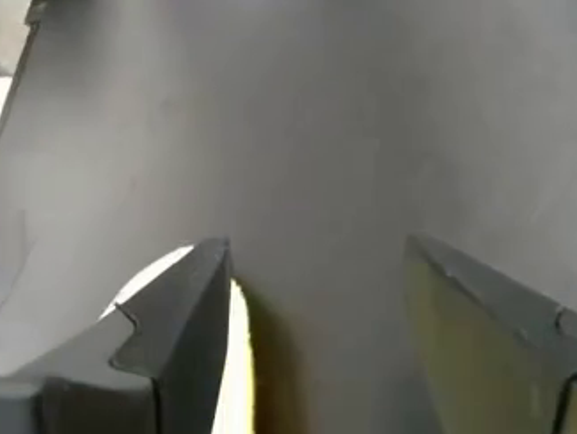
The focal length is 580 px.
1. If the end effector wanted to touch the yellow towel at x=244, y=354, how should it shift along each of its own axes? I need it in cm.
Left by 1.5 cm, then down by 5.7 cm, then forward by 4.2 cm
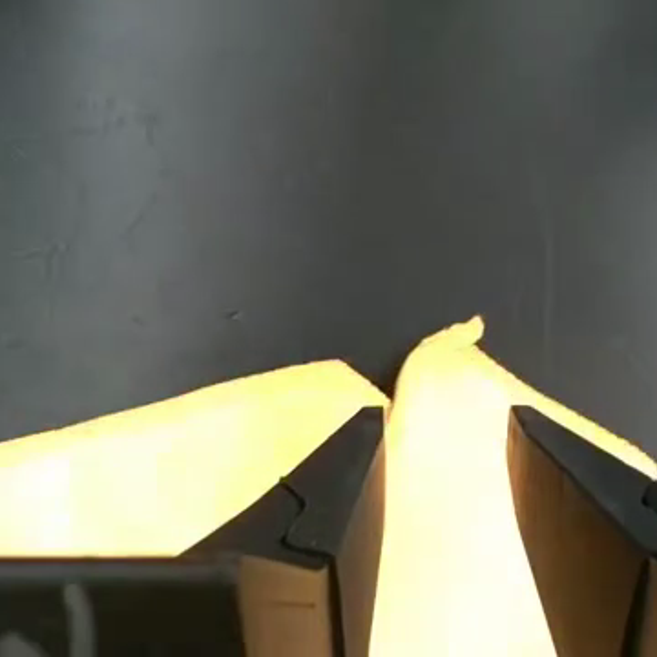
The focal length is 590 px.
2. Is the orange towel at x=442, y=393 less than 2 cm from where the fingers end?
Nope
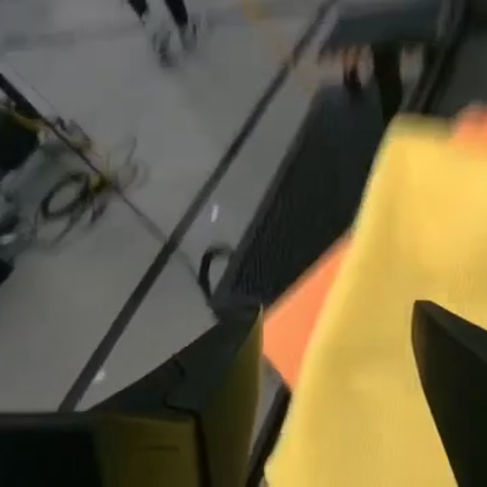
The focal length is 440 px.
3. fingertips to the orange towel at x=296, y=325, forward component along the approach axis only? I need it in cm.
~10.2 cm
